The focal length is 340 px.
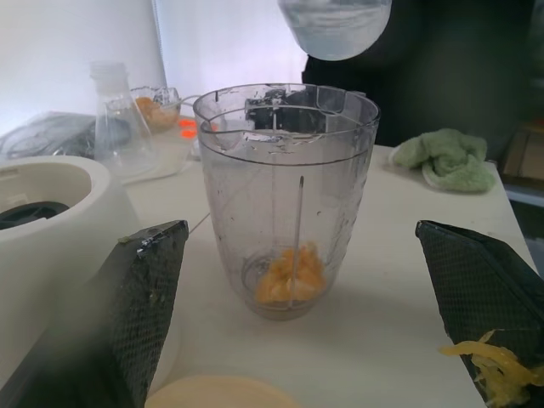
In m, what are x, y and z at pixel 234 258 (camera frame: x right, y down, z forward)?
(-0.028, 0.041, 0.253)

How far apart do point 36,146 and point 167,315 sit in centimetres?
54.9

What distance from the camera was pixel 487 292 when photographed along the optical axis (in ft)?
0.23

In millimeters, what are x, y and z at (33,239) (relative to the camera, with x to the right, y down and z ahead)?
(-110, 16, 154)

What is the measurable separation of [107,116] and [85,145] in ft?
0.28

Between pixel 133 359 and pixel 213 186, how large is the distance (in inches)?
6.63

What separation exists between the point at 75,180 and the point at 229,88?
13.3 centimetres

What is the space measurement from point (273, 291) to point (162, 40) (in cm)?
99.2

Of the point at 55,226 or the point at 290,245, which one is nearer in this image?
the point at 55,226

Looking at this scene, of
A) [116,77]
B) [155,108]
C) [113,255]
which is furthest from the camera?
[155,108]

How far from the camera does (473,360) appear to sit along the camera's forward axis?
0.233 feet

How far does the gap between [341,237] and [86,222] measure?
176mm

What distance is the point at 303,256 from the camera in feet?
0.81

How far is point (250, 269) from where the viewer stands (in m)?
0.25

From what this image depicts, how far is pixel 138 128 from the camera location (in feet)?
1.79

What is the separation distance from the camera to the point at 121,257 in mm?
68

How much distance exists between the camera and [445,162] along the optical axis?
0.51m

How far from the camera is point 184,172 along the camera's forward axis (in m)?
0.53

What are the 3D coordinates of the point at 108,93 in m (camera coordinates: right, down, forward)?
(-0.236, -0.161, 0.485)

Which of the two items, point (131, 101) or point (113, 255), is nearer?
point (113, 255)

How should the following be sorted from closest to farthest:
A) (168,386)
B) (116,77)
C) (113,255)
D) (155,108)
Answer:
1. (113,255)
2. (168,386)
3. (116,77)
4. (155,108)

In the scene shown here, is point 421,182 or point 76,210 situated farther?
point 421,182

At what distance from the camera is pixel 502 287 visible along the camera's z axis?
0.07 meters
